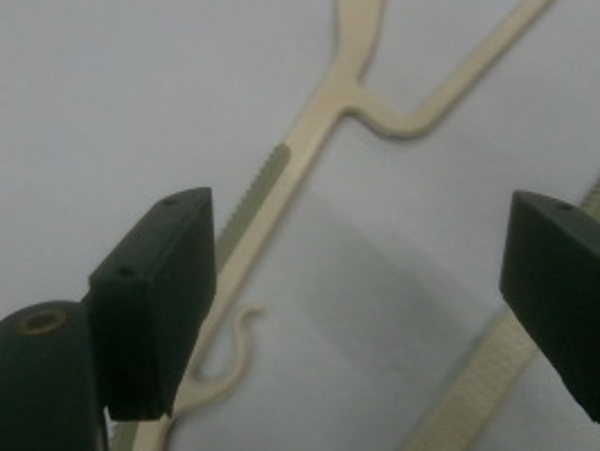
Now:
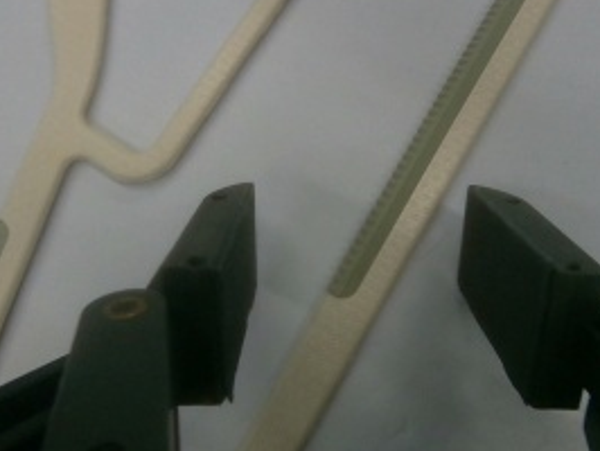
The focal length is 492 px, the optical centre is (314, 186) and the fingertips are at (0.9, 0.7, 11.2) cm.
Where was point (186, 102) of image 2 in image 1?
[442, 84]
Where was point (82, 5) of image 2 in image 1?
[364, 0]
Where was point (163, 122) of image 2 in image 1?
[421, 96]
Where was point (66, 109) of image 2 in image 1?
[344, 72]
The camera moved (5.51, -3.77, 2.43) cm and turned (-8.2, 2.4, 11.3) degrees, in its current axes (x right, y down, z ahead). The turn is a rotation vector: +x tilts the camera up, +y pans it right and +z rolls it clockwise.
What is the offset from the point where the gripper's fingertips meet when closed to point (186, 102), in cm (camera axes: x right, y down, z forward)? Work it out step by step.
Same point in image 1: (442, 84)
Lens distortion: small
With the camera's turn undone = (442, 84) rotated by (8.2, -2.4, -11.3) degrees = (395, -13)
Disparity in x = 395 - 186 = 209 px
Pixels from centre = 395 - 314 = 81 px
Depth = (focal length * move right - pixels from centre * move ahead) / disparity = (492 * 5.51 - 81 * 2.43) / 209 = (2710.92 - 196.83) / 209 = 2514.09 / 209 = 12.0 cm
Right of the camera = (x - centre x) * depth / focal length = (186 - 314) * 12.0 / 492 = -3.1 cm
Down from the camera = (y - centre y) * depth / focal length = (102 - 186) * 12.0 / 492 = -2.0 cm
Offset = (right, down, depth) - fingertips = (-3.1, -2.0, 12.0) - (0.9, 0.7, 11.2) = (-4.0, -2.7, 0.8) cm
Between the fingers? no
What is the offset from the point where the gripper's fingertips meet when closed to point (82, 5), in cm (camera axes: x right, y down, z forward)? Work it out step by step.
Same point in image 1: (364, 0)
Lens distortion: small
With the camera's turn undone = (364, 0) rotated by (8.2, -2.4, -11.3) degrees = (299, -90)
Disparity in x = 299 - 82 = 217 px
Pixels from centre = 299 - 314 = -15 px
Depth = (focal length * move right - pixels from centre * move ahead) / disparity = (492 * 5.51 - (-15) * 2.43) / 217 = (2710.92 - (-36.45)) / 217 = 2747.37 / 217 = 12.7 cm
Right of the camera = (x - centre x) * depth / focal length = (82 - 314) * 12.7 / 492 = -6.0 cm
Down from the camera = (y - centre y) * depth / focal length = (5 - 186) * 12.7 / 492 = -4.7 cm
Offset = (right, down, depth) - fingertips = (-6.0, -4.7, 12.7) - (0.9, 0.7, 11.2) = (-6.9, -5.4, 1.5) cm
Between the fingers? no
